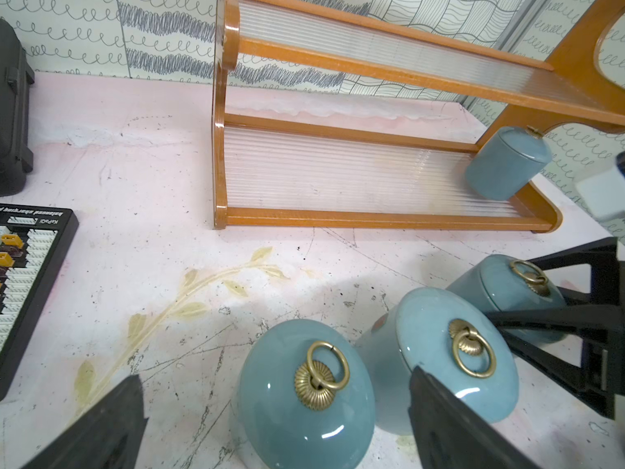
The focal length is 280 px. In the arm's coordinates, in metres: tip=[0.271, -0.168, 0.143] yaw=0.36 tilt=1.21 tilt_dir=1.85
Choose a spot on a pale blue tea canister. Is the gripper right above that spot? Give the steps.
Pale blue tea canister: at (301, 404)
Spot straight below the gripper: (256, 423)
Error right in the image ≈ 0.020 m
Error up in the image ≈ 0.006 m
Image right, in the arm's axes = (cos(yaw), sin(yaw)) = (cos(0.36), sin(0.36)) = (0.936, 0.352)
Image up, in the arm's axes = (-sin(yaw), cos(yaw)) = (-0.352, 0.936)
Move = error right * image right + error up * image up = 0.020 * (0.936, 0.352) + 0.006 * (-0.352, 0.936) = (0.017, 0.013) m
Target = tip + move = (0.271, -0.168) + (0.017, 0.013) = (0.288, -0.155) m
Length of the move = sqrt(0.017^2 + 0.013^2) = 0.021 m
Lined up (within 0.02 m)? 0.021 >= 0.02, so no
